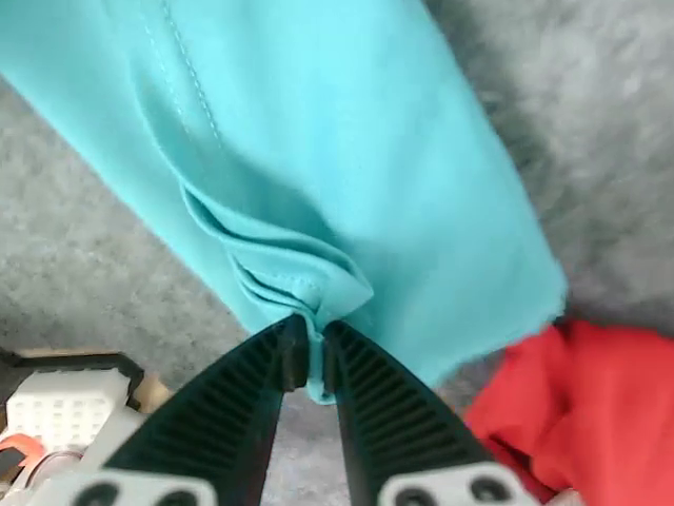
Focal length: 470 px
What distance separates the spot at column 158, row 59 from the camera in m? approx. 0.141 m
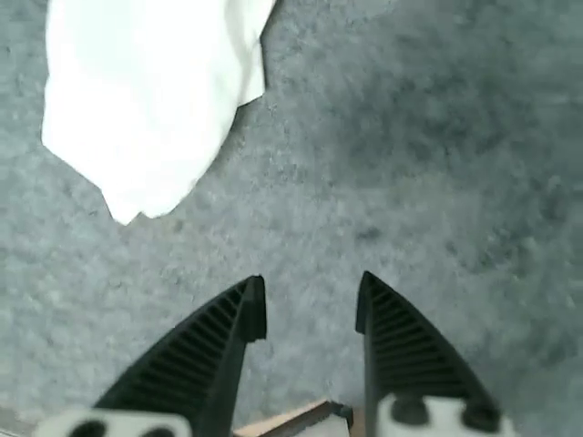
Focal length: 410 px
What distance separates the spot at column 392, row 235 from the camera in m? approx. 0.196 m
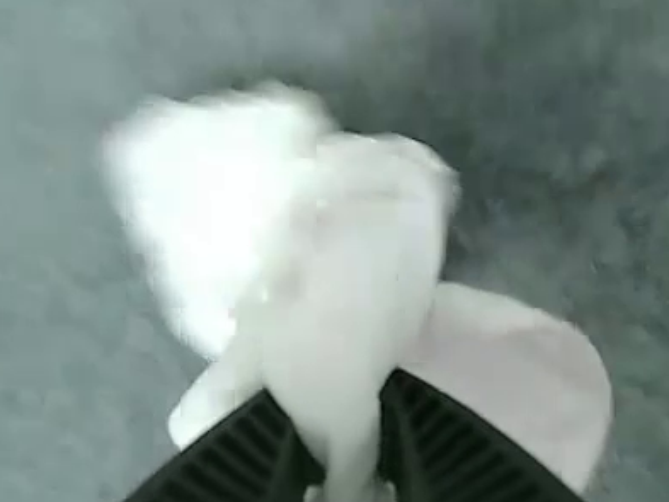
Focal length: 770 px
What distance separates the spot at column 322, row 422 from the camera in m? approx. 0.120 m
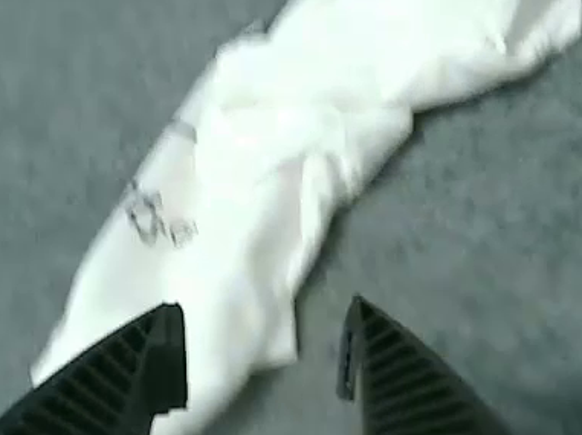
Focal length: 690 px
What distance separates the spot at column 390, row 182 from the camera in m? approx. 0.268 m
